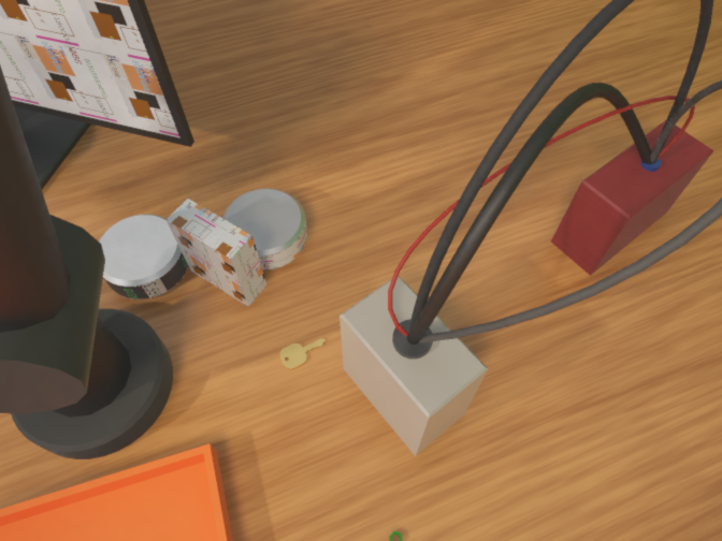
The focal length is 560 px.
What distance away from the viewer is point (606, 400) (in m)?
0.510

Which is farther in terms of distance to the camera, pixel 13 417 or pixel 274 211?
pixel 274 211

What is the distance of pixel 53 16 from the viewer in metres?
0.474

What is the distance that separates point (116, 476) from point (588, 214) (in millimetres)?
470

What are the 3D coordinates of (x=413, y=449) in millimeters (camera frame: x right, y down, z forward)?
(44, 151, 475)

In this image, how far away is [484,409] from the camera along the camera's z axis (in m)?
0.506

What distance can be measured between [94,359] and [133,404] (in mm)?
66

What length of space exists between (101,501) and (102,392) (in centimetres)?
9.2

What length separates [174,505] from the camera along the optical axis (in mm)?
463

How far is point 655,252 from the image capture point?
0.268 m

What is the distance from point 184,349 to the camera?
1.761 ft

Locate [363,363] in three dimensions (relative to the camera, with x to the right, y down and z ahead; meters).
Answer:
(0.002, 0.074, 0.450)

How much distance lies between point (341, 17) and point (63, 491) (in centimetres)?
67.0

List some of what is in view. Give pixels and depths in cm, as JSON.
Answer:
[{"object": "key", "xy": [298, 353], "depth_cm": 53.1}, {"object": "can", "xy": [271, 224], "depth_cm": 56.9}, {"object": "box", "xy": [218, 251], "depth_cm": 48.8}]

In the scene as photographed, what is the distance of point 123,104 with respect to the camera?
545mm

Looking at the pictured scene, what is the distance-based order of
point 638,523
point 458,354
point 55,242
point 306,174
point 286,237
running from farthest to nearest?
point 306,174, point 286,237, point 638,523, point 458,354, point 55,242

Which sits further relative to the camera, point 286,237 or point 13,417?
point 286,237

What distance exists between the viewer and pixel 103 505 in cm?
46.3
